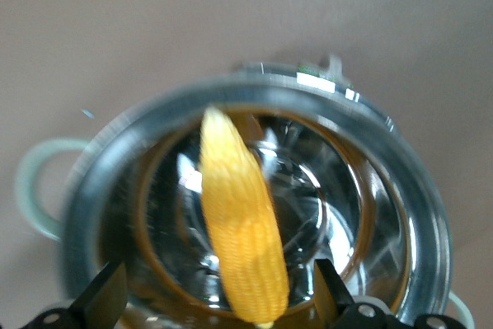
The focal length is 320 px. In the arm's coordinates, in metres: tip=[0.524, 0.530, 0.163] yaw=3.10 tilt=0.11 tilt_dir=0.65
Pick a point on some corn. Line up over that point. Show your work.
Corn: at (241, 222)
Going straight down, the gripper lands at: (230, 232)
Offset right in the picture ≈ 0.007 m
Offset up in the picture ≈ 0.007 m
Picture right, in the arm's axes = (cos(yaw), sin(yaw)) = (cos(3.10), sin(3.10)) = (-0.999, 0.042)
Picture up, in the arm's axes = (-sin(yaw), cos(yaw)) = (-0.042, -0.999)
Move = offset right · picture right + offset up · picture up = 0.007 · (-0.999, 0.042) + 0.007 · (-0.042, -0.999) = (-0.007, -0.007) m
Target = tip + move = (0.524, 0.530) + (-0.007, -0.007) = (0.517, 0.523) m
Distance to move = √((-0.007)² + (-0.007)²) = 0.010 m
Lined up before the move (within 0.02 m)? 0.010 < 0.02, so yes
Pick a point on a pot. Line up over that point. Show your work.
Pot: at (410, 197)
Going straight down, the gripper lands at: (230, 232)
Offset right in the picture ≈ 0.108 m
Offset up in the picture ≈ 0.023 m
Picture right, in the arm's axes = (cos(yaw), sin(yaw)) = (cos(3.10), sin(3.10)) = (-0.999, 0.042)
Picture up, in the arm's axes = (-sin(yaw), cos(yaw)) = (-0.042, -0.999)
Move = offset right · picture right + offset up · picture up = 0.108 · (-0.999, 0.042) + 0.023 · (-0.042, -0.999) = (-0.109, -0.018) m
Target = tip + move = (0.524, 0.530) + (-0.109, -0.018) = (0.415, 0.512) m
Distance to move = √((-0.109)² + (-0.018)²) = 0.110 m
Lined up before the move (within 0.02 m)? 0.110 ≥ 0.02, so no
